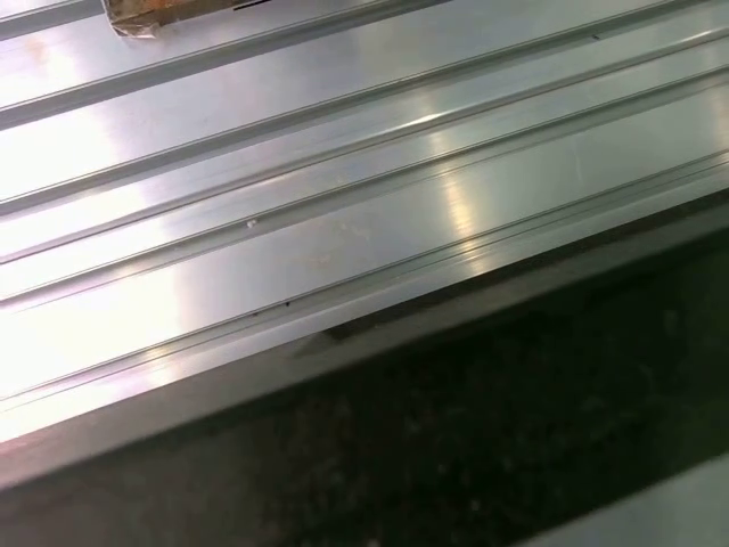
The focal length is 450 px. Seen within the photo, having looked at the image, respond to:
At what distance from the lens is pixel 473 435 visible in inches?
9.56

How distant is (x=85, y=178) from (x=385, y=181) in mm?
133

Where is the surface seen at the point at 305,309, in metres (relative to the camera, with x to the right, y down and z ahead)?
(-0.026, 0.014, 0.208)

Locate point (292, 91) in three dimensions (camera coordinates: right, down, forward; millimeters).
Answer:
(-33, -86, 207)

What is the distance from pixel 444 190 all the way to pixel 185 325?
0.437ft

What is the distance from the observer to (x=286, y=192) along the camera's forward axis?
8.08 inches

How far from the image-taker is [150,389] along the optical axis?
199mm

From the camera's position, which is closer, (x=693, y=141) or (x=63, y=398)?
(x=63, y=398)

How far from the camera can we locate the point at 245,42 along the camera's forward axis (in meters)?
0.204

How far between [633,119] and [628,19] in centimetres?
5.1

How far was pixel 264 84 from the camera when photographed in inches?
8.09

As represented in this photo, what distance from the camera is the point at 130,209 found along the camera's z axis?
198 mm

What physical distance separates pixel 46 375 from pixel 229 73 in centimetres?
15.6

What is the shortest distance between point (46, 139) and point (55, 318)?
79mm

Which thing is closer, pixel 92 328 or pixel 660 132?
pixel 92 328

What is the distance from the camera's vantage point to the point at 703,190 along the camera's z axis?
0.226 metres

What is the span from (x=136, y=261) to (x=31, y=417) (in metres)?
0.082

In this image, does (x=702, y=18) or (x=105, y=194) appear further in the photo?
(x=702, y=18)

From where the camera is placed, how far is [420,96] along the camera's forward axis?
21.3cm

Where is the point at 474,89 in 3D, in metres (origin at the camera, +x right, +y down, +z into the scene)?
(0.053, -0.091, 0.215)

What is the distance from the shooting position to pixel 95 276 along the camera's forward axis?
19.6 centimetres
